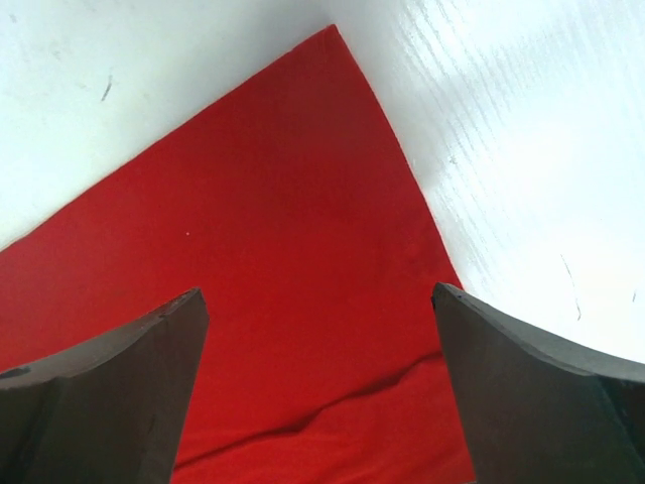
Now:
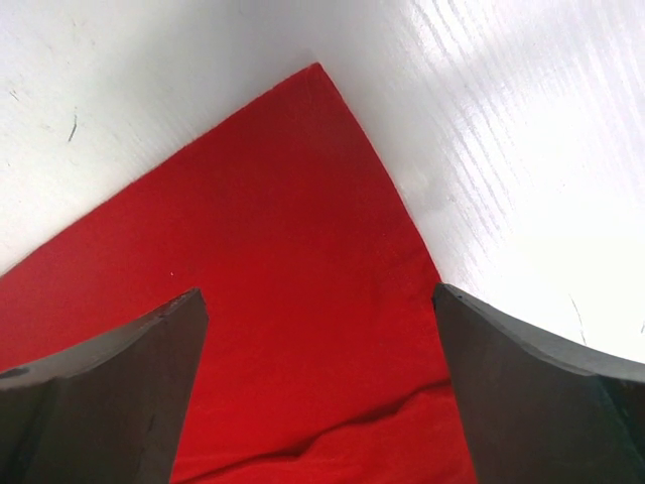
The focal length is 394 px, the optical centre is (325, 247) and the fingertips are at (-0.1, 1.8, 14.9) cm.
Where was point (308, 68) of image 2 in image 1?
[325, 30]
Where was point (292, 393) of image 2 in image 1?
[297, 363]
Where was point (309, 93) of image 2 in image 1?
[325, 54]
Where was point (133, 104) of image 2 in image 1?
[165, 65]
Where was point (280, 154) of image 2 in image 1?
[296, 115]
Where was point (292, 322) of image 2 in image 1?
[299, 286]
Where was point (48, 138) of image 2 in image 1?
[84, 97]
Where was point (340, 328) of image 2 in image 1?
[345, 293]
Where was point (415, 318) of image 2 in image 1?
[418, 282]
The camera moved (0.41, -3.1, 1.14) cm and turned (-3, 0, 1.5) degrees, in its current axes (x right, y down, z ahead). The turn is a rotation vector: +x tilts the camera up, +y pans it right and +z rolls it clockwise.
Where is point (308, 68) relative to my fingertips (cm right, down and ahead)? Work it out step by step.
Match in image 1: (325, 30)
Lens distortion: small
With the camera's turn undone = (325, 30) rotated by (3, 0, -1.5) degrees = (319, 2)
Parallax in y = 2 − 68 = -66 px
Pixels from centre = 2 − 247 = -245 px
Depth = (focal length × move down − pixels from centre × move ahead) / parallax = (394 × (-3.1) − (-245) × 1.14) / (-66) = (-1221.4 − (-279.3)) / (-66) = -942.1 / (-66) = 14.3 cm
Right of the camera = (x − centre x) × depth / focal length = (308 − 325) × 14.3 / 394 = -0.6 cm
Down from the camera = (y − centre y) × depth / focal length = (68 − 247) × 14.3 / 394 = -6.5 cm
Offset = (right, down, depth) − fingertips = (-0.6, -6.5, 14.3) − (-0.1, 1.8, 14.9) = (-0.5, -8.3, -0.6) cm
Between the fingers? no
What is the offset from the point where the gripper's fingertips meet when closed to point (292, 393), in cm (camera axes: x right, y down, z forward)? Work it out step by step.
Match in image 1: (297, 363)
Lens distortion: small
With the camera's turn undone = (297, 363) rotated by (3, 0, -1.5) degrees = (300, 342)
Parallax in y = 342 − 393 = -51 px
Pixels from centre = 342 − 247 = 95 px
Depth = (focal length × move down − pixels from centre × move ahead) / parallax = (394 × (-3.1) − 95 × 1.14) / (-51) = (-1221.4 − 108.3) / (-51) = -1329.7 / (-51) = 26.1 cm
Right of the camera = (x − centre x) × depth / focal length = (292 − 325) × 26.1 / 394 = -2.2 cm
Down from the camera = (y − centre y) × depth / focal length = (393 − 247) × 26.1 / 394 = 9.7 cm
Offset = (right, down, depth) − fingertips = (-2.2, 9.7, 26.1) − (-0.1, 1.8, 14.9) = (-2.1, 7.9, 11.2) cm
Between the fingers? no
